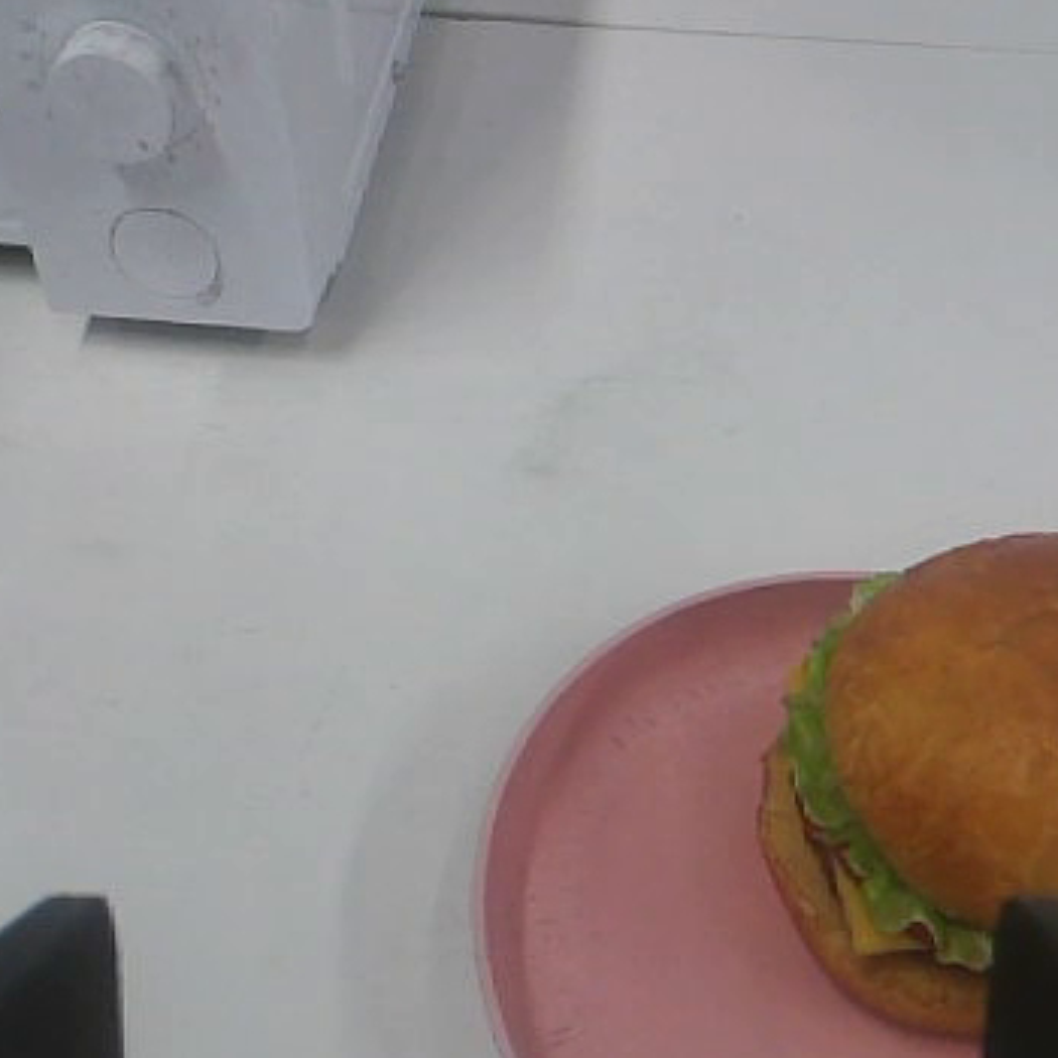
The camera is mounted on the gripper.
As the crow flies, the round button located at (167, 255) to the burger located at (1032, 711) is 326 millimeters.
The round button located at (167, 255) is approximately 35 millimeters in width.
